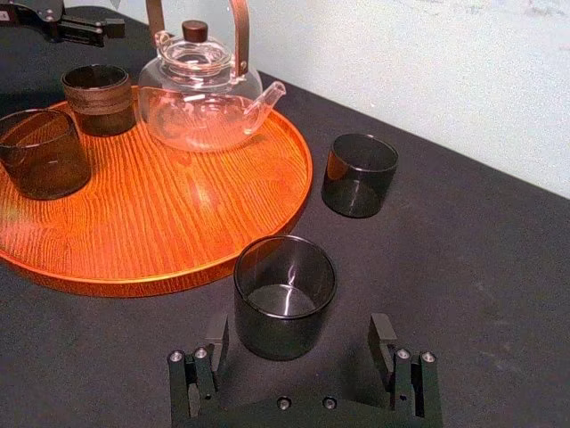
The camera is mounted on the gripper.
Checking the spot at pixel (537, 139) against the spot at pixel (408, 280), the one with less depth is the spot at pixel (408, 280).
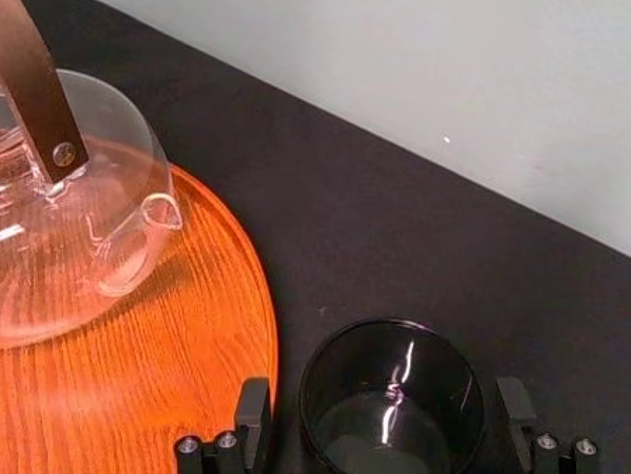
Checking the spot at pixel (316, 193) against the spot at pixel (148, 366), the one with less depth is the spot at pixel (148, 366).
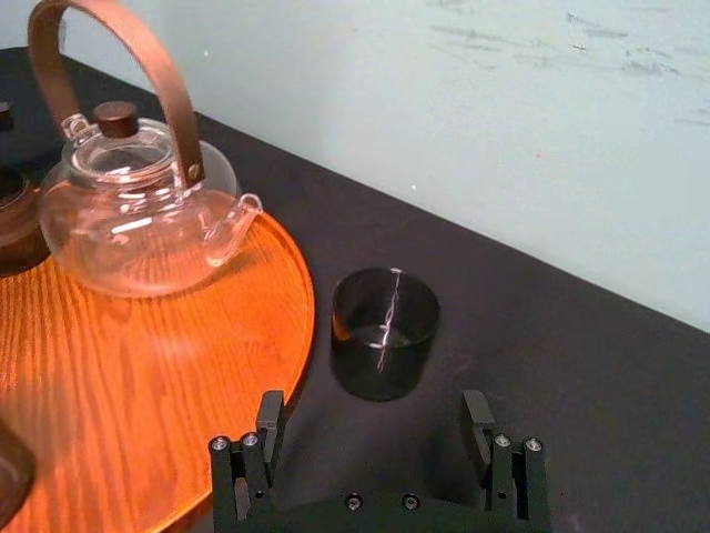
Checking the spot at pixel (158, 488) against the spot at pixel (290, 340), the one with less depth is the spot at pixel (158, 488).
